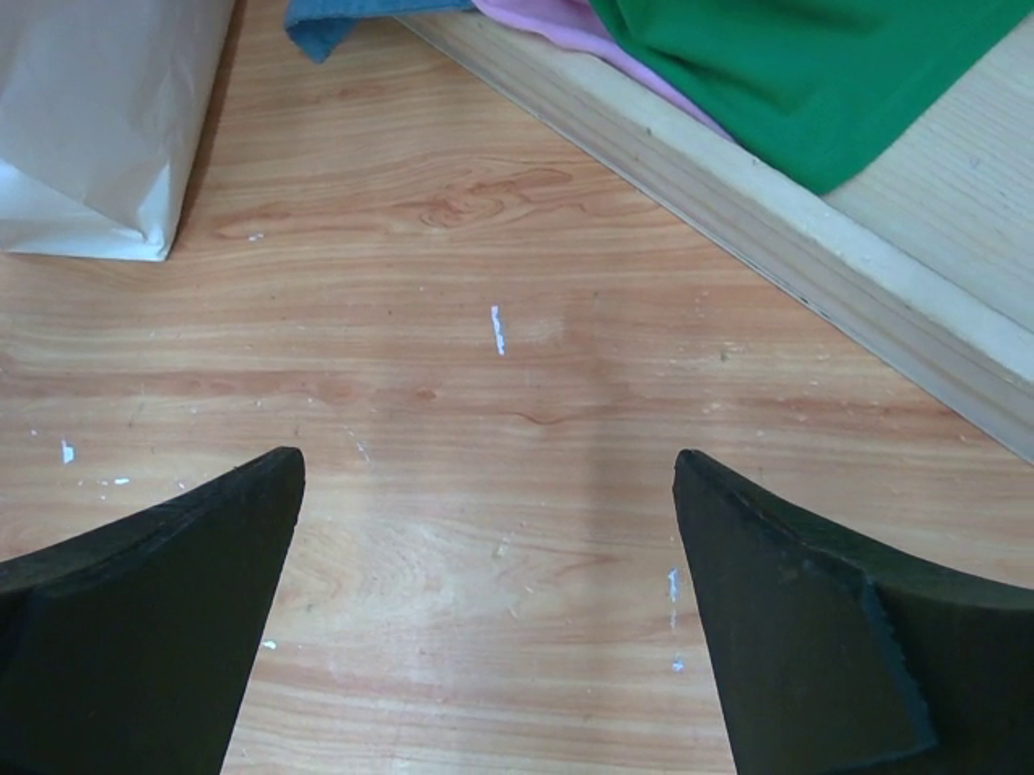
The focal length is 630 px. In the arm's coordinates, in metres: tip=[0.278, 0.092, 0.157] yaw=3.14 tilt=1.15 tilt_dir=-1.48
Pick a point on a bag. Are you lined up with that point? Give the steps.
Bag: pixel (105, 81)
Where the gripper would land if lowered straight down: (560, 512)
Error right in the picture ≈ -0.201 m
Error up in the picture ≈ 0.196 m
Picture right, in the arm's axes = (cos(yaw), sin(yaw)) = (cos(3.14), sin(3.14)) = (-1.000, 0.002)
Picture up, in the arm's axes = (-sin(yaw), cos(yaw)) = (-0.002, -1.000)
Move = error right × picture right + error up × picture up = -0.201 × (-1.000, 0.002) + 0.196 × (-0.002, -1.000) = (0.201, -0.196) m
New position = tip + move = (0.278, 0.092) + (0.201, -0.196) = (0.479, -0.104) m
Length of the move = √(0.201² + (-0.196)²) = 0.281 m
Lined up (within 0.02 m)? 0.281 ≥ 0.02, so no
